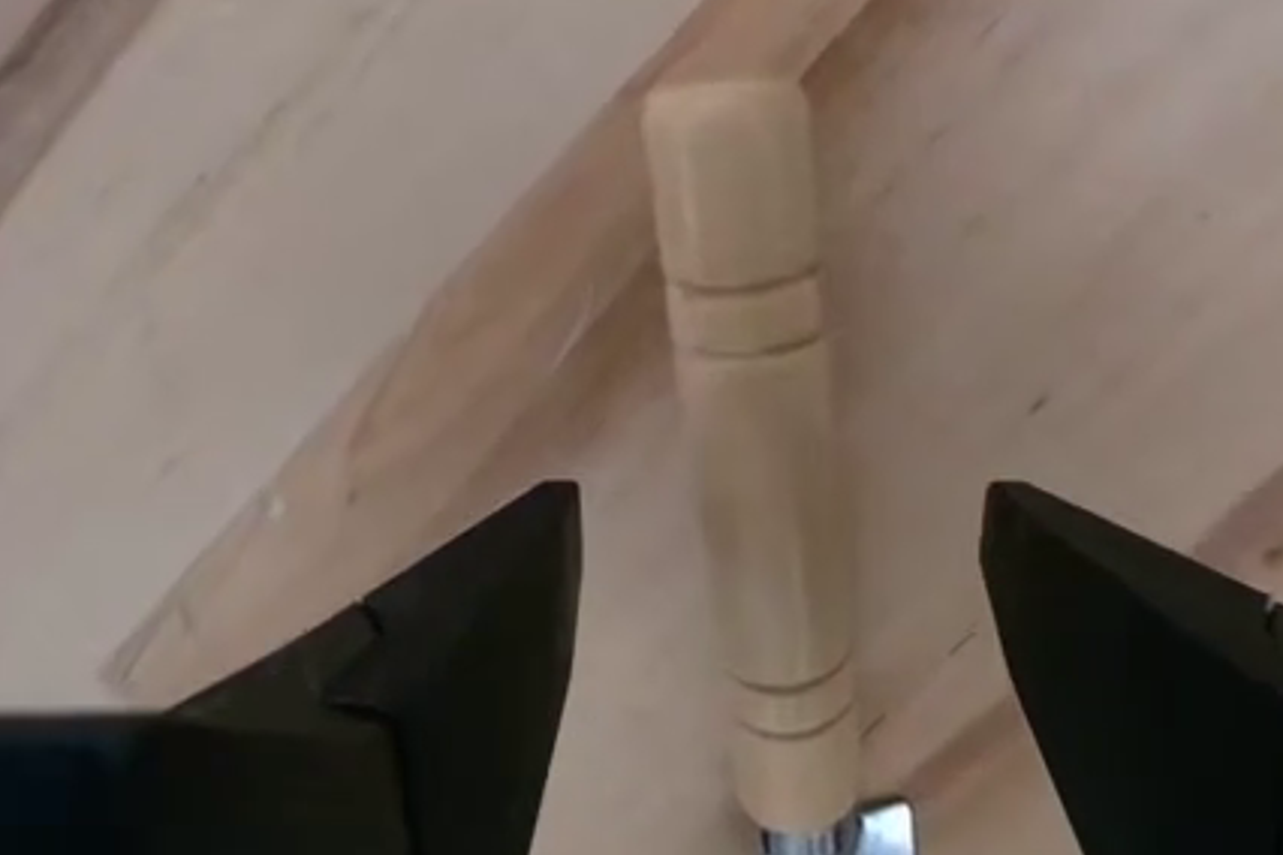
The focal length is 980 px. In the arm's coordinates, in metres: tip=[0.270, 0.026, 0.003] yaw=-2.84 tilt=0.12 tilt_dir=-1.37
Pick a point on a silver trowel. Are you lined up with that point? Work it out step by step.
Silver trowel: at (742, 507)
Where the gripper would land: (789, 528)
Error right in the picture ≈ -0.005 m
Error up in the picture ≈ 0.003 m
Picture right, in the arm's axes = (cos(yaw), sin(yaw)) = (cos(-2.84), sin(-2.84)) = (-0.955, -0.297)
Picture up, in the arm's axes = (-sin(yaw), cos(yaw)) = (0.297, -0.955)
Move = error right * picture right + error up * picture up = -0.005 * (-0.955, -0.297) + 0.003 * (0.297, -0.955) = (0.006, -0.001) m
New position = tip + move = (0.270, 0.026) + (0.006, -0.001) = (0.276, 0.025) m
Distance to move = sqrt(0.006^2 + (-0.001)^2) = 0.006 m
Lined up (within 0.02 m)? 0.006 < 0.02, so yes
